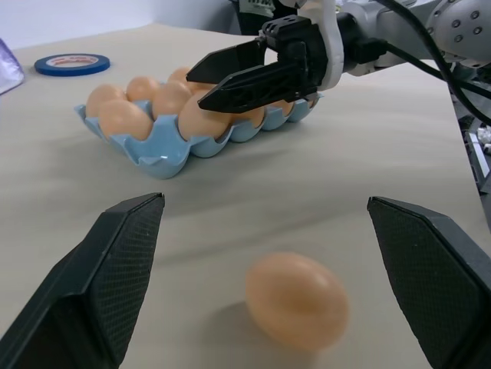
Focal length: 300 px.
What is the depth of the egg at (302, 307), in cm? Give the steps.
Actual span ~ 4.8 cm
Edges: (258, 262), (336, 341)
Span in pixels = sqrt((336 - 258)**2 + (341 - 262)**2) = 111 px
Depth = focal length * actual span / span in pixels = 300 * 4.8 / 111 = 13.0 cm
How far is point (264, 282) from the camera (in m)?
0.134
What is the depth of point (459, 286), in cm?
6.2
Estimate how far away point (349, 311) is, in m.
0.151
